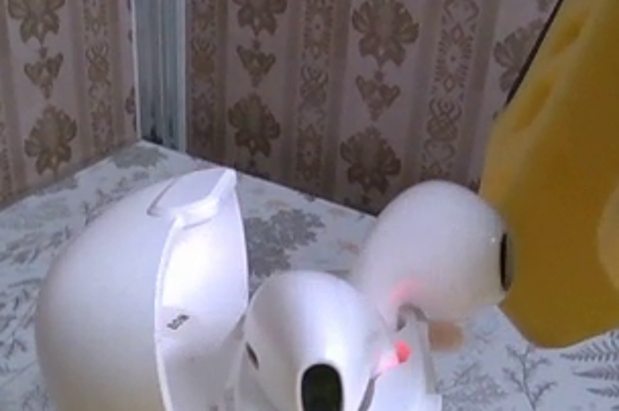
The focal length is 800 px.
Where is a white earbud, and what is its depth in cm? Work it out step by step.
Position in the image: (438, 253)
Edge pixels: (360, 253), (509, 249)
Size in pixels = √((509 - 360)² + (253 - 249)²) = 149 px
Physical size ≈ 1.6 cm
Depth = focal length · physical size / size in pixels = 800 · 1.6 / 149 = 8.6 cm
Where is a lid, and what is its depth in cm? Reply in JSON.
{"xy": [143, 298], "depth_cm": 6.5}
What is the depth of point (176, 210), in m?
0.08
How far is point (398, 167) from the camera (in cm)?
79.1
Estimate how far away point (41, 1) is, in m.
0.73
